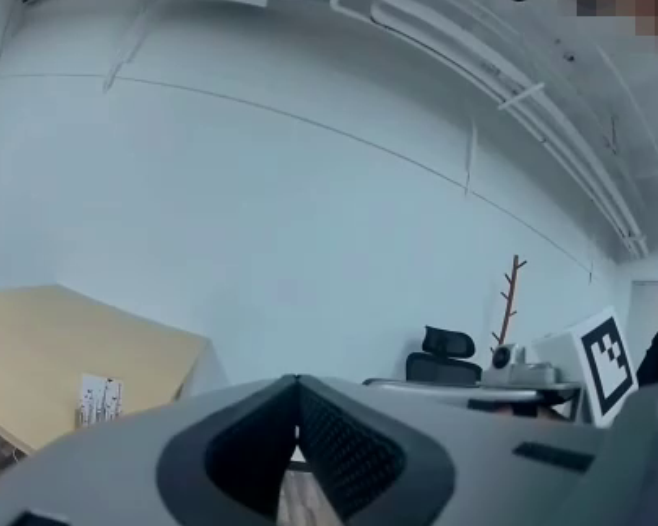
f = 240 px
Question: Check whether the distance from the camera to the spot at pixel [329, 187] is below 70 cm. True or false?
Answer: false

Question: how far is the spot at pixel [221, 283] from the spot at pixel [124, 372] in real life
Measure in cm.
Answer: Looks like 68.7 cm.

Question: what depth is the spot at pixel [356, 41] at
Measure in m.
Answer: About 1.465 m.

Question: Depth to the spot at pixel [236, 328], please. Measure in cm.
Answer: Roughly 123.1 cm.

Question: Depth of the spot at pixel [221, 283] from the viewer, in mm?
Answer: I'd estimate 1210 mm.

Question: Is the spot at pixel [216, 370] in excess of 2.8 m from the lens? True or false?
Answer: false

